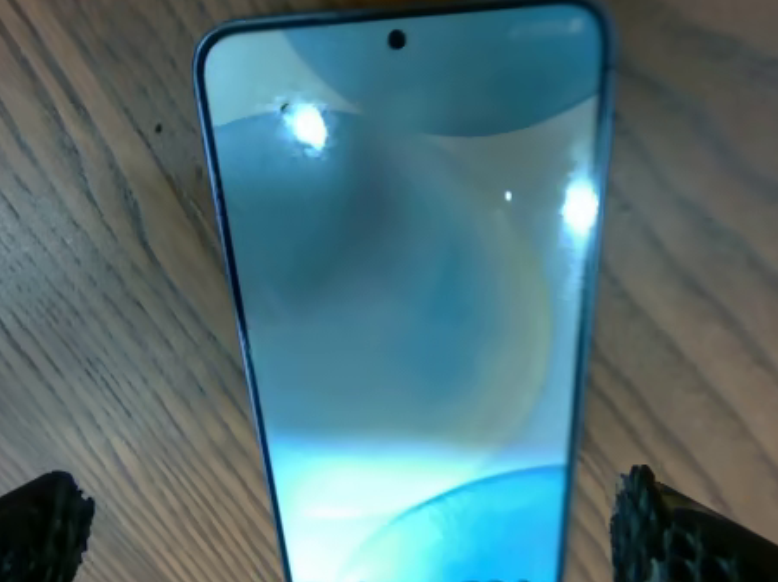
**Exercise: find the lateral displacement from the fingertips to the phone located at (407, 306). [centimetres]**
1.1 centimetres right.

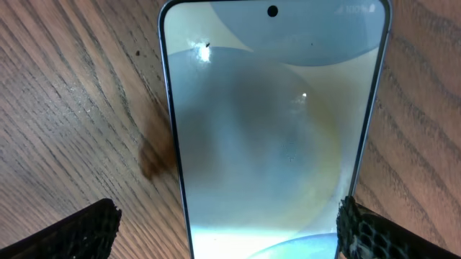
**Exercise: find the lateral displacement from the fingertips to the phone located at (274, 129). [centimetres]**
1.7 centimetres right.

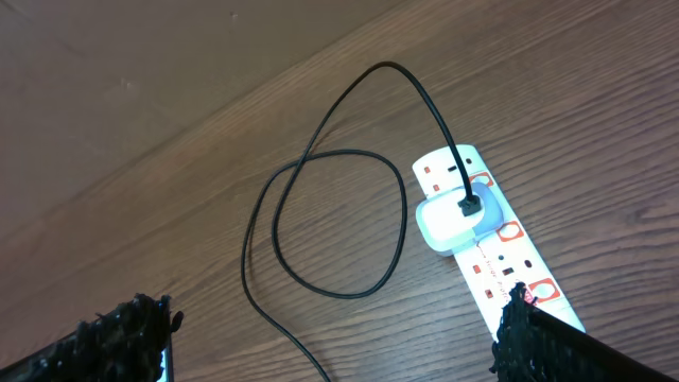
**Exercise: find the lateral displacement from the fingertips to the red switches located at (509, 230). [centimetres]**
15.2 centimetres right.

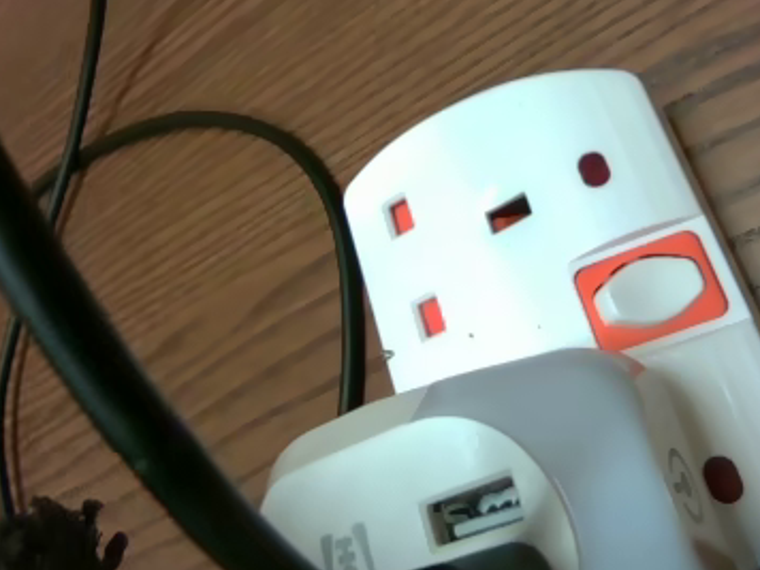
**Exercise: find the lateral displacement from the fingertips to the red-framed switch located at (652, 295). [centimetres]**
3.5 centimetres right.

